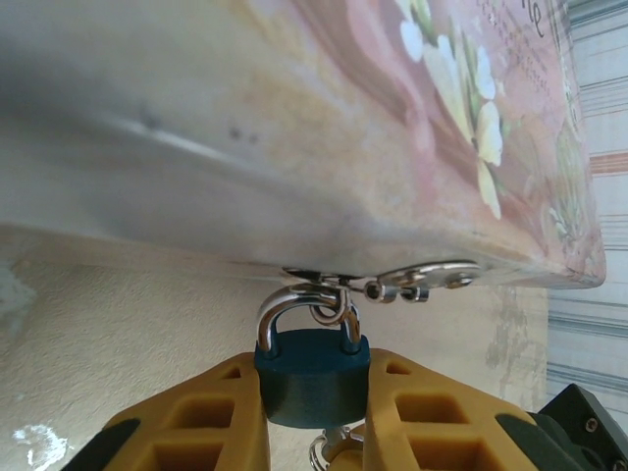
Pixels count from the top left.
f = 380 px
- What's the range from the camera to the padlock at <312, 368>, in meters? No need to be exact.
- 0.08 meters
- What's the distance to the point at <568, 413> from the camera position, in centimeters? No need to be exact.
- 14 centimeters
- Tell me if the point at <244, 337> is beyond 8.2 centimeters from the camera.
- yes
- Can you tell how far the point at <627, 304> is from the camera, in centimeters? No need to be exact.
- 50 centimeters
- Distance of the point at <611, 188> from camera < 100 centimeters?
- yes
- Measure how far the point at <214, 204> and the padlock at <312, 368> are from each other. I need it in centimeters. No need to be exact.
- 5 centimeters
